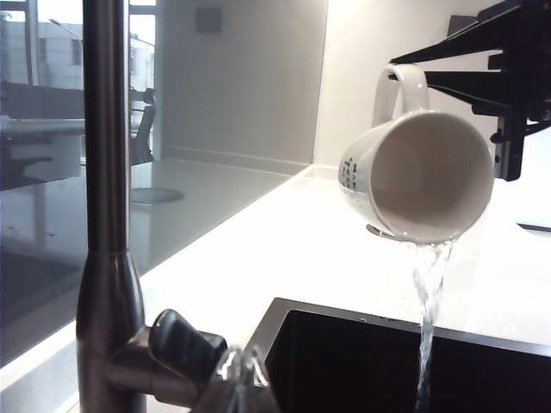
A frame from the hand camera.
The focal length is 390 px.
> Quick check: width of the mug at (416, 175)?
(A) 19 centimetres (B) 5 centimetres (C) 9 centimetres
(C) 9 centimetres
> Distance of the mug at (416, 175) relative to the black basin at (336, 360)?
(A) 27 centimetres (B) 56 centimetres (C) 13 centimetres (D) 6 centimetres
(A) 27 centimetres
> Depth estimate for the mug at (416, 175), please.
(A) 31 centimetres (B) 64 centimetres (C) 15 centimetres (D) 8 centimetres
(A) 31 centimetres
